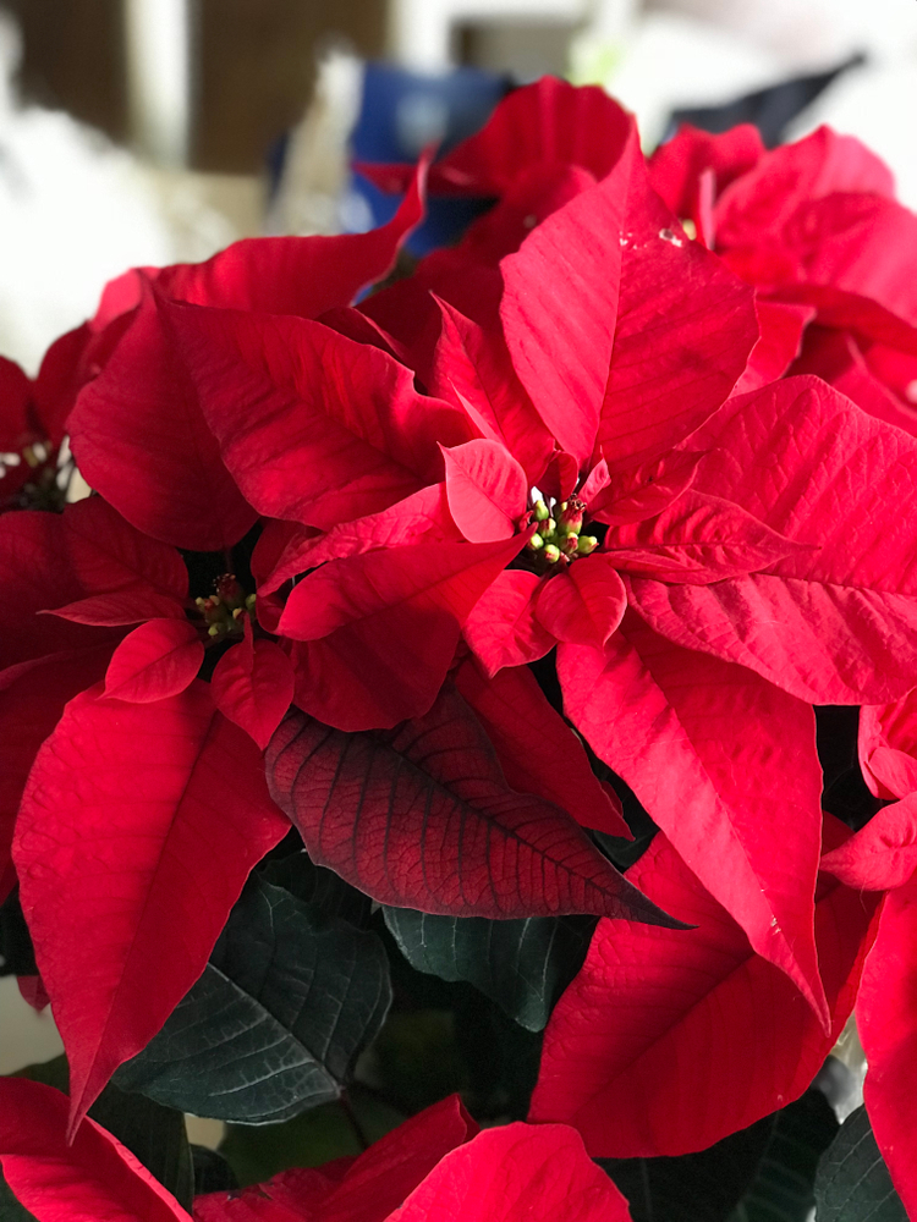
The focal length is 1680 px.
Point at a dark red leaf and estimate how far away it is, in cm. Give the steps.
Pixel: (439, 821)
Edge pixels: (270, 752), (666, 920)
Span in pixels = sqrt((666 - 270)**2 + (920 - 752)**2) = 430 px
Real span ~ 10.6 cm
Depth = focal length * real span / span in pixels = 1680 * 10.6 / 430 = 41.4 cm
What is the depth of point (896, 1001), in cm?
42.5
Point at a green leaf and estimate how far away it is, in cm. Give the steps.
Pixel: (268, 1014)
Edge pixels: (170, 1105), (363, 931)
Span in pixels = sqrt((363 - 170)**2 + (1105 - 931)**2) = 260 px
Real span ~ 7.4 cm
Depth = focal length * real span / span in pixels = 1680 * 7.4 / 260 = 47.8 cm
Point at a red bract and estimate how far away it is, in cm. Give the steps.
Pixel: (135, 864)
Edge pixels: (76, 1121), (197, 681)
Span in pixels = sqrt((197 - 76)**2 + (1121 - 681)**2) = 456 px
Real span ~ 11.3 cm
Depth = focal length * real span / span in pixels = 1680 * 11.3 / 456 = 41.6 cm
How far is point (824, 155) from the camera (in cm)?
62.6
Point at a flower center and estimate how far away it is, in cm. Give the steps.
Pixel: (558, 534)
Edge pixels: (545, 572), (571, 496)
Span in pixels = sqrt((571 - 545)**2 + (572 - 496)**2) = 80 px
Real span ~ 2.1 cm
Depth = focal length * real span / span in pixels = 1680 * 2.1 / 80 = 44.1 cm
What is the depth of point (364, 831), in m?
0.415
